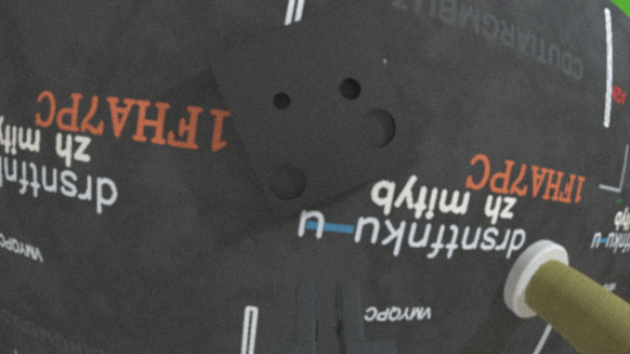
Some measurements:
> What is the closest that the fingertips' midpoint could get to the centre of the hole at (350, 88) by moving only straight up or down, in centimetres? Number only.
10.2
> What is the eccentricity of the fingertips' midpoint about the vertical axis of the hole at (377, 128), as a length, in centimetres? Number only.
8.6
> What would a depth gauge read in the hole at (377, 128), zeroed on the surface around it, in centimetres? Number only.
0.5
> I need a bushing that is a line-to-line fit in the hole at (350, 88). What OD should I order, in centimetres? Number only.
1.5
